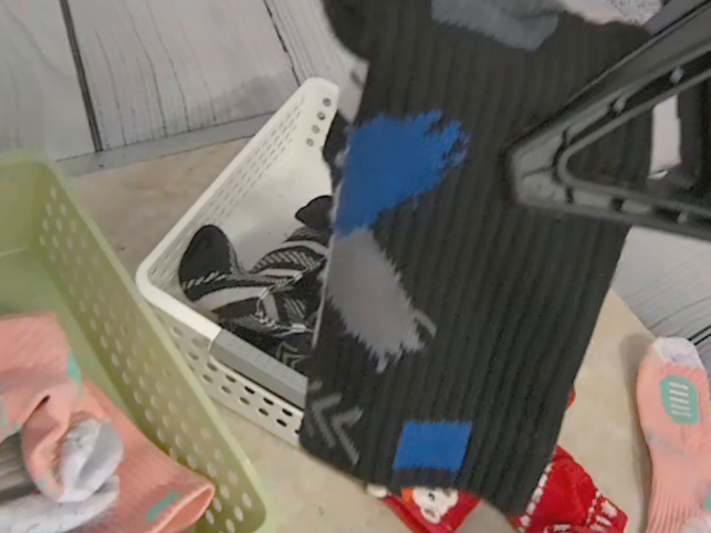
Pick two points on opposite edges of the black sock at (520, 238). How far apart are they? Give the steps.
Physical span ~ 7.7 cm
Opposite edges: (334, 218), (622, 250)
Apparent span = sqrt((622 - 334)**2 + (250 - 218)**2) = 290 px
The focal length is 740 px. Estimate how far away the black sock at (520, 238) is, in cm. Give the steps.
Depth = focal length * physical span / apparent span = 740 * 7.7 / 290 = 19.6 cm
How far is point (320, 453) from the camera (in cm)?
21.9
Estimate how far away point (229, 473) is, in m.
0.43
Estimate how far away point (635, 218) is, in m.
0.18
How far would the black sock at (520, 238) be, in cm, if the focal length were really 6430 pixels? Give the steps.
Depth = focal length * physical span / apparent span = 6430 * 7.7 / 290 = 170.7 cm
